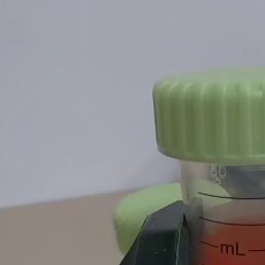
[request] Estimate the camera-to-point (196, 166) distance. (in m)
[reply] 0.075 m.
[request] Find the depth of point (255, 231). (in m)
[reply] 0.073 m.
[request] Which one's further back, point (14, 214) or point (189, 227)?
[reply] Point (14, 214).
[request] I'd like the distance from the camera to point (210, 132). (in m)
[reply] 0.068 m.
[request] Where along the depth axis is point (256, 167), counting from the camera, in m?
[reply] 0.069 m.
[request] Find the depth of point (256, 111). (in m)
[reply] 0.064 m.
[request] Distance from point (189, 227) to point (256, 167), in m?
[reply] 0.021 m.
